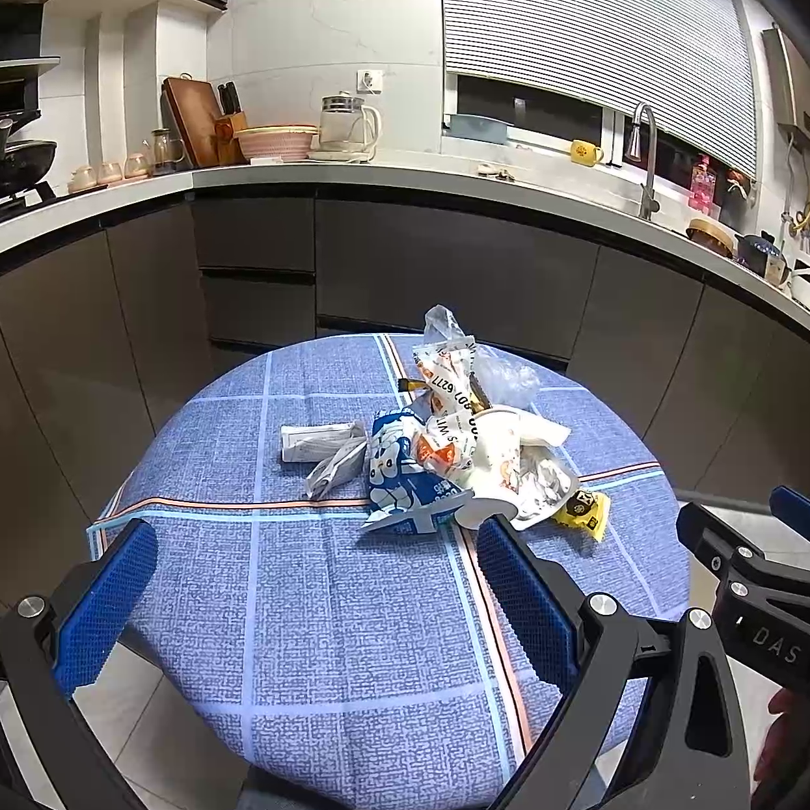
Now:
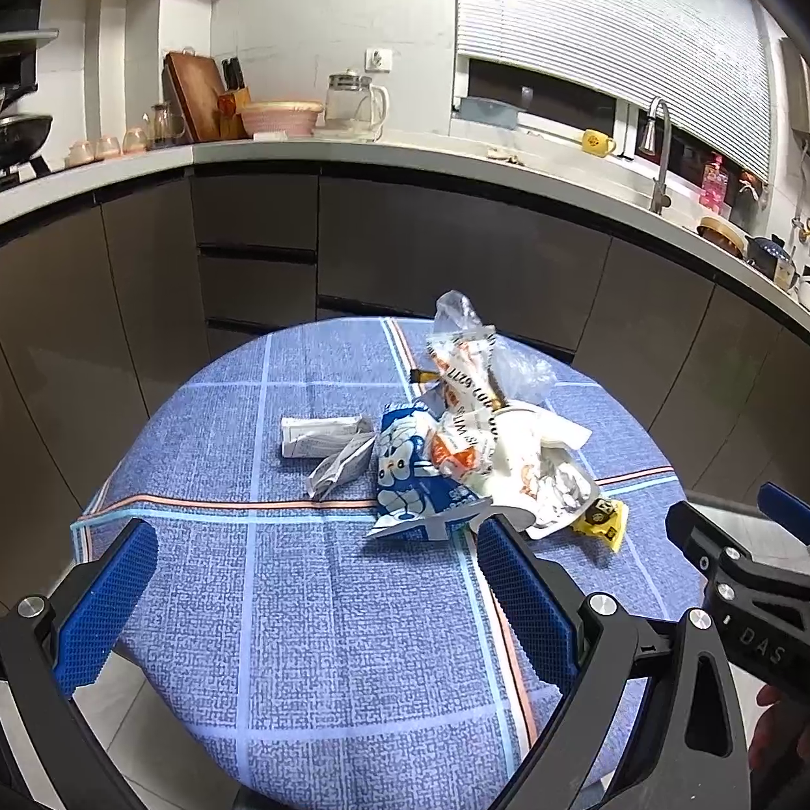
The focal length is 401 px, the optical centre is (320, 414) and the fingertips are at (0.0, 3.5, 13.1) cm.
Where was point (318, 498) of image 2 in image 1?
[316, 497]
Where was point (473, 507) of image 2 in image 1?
[456, 499]
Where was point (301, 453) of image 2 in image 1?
[300, 458]
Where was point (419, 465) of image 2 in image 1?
[405, 463]
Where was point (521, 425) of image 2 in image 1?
[501, 424]
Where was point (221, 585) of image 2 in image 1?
[228, 576]
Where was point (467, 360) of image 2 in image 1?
[449, 367]
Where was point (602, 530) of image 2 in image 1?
[584, 520]
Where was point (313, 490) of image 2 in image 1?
[311, 491]
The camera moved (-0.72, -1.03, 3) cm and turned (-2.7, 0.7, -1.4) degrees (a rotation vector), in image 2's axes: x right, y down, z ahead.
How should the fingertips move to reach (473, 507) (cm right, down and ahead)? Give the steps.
In image 1: (456, 499)
Lens distortion: too large to triangulate
Depth ≈ 23.8 cm
Right of the camera ≈ 9.7 cm
Down from the camera ≈ 5.9 cm
From the fingertips = (right, down, depth) - fingertips = (9.7, 5.9, 23.8) - (0.0, 3.5, 13.1) = (9.7, 2.4, 10.7) cm
Between the fingers? no
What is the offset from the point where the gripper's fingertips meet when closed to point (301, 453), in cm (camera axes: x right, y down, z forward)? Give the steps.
In image 1: (300, 458)
Lens distortion: small
Corrected for the turn = (300, 458) rotated by (2.7, -0.7, 1.4) degrees = (294, 438)
Shift in y = 438 - 453 = -15 px
Pixels from centre = 438 - 414 = 24 px
Depth = (focal length · move down - pixels from centre · move ahead) / shift = (401 · (-1.03) - 24 · 3) / (-15) = (-413.03 - 72) / (-15) = -485.03 / (-15) = 32.3 cm
Right of the camera = (x - centre x) · depth / focal length = (301 - 320) · 32.3 / 401 = -1.5 cm
Down from the camera = (y - centre y) · depth / focal length = (453 - 414) · 32.3 / 401 = 3.1 cm
From the fingertips = (right, down, depth) - fingertips = (-1.5, 3.1, 32.3) - (0.0, 3.5, 13.1) = (-1.5, -0.4, 19.2) cm
Between the fingers? no
